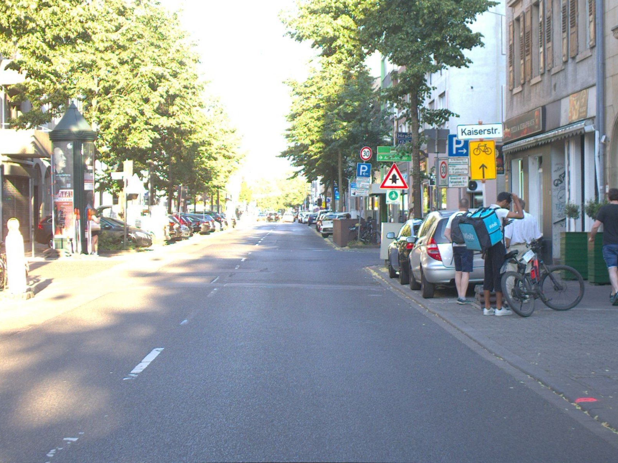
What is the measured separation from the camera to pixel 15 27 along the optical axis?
23990 mm

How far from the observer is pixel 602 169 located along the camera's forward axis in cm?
3044

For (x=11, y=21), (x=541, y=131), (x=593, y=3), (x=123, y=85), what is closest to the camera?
(x=11, y=21)

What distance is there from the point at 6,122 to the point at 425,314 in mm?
39327

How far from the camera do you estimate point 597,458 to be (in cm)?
845

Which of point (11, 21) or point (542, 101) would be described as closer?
point (11, 21)

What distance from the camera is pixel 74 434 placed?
29.6ft

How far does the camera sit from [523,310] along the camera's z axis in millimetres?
18870

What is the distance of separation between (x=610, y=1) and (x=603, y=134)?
3231 millimetres

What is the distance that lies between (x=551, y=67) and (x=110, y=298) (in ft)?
56.7

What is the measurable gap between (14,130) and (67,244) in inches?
603

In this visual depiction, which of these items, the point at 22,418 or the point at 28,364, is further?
the point at 28,364

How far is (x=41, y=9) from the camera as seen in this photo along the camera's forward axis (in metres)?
23.4

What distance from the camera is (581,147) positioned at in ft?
105

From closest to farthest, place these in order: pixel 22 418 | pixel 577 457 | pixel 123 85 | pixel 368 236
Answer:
pixel 577 457
pixel 22 418
pixel 123 85
pixel 368 236

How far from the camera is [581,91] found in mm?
32157

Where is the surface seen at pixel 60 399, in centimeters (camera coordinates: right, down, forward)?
(-203, 136, 1078)

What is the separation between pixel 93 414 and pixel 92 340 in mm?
6183

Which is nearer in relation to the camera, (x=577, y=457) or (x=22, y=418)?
(x=577, y=457)

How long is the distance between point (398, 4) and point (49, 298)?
13101mm

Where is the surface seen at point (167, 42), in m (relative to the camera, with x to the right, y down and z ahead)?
(-5.38, -7.13, 50.05)

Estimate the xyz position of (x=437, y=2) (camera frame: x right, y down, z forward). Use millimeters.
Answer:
(3033, -5360, 31226)

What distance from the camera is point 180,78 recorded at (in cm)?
4876
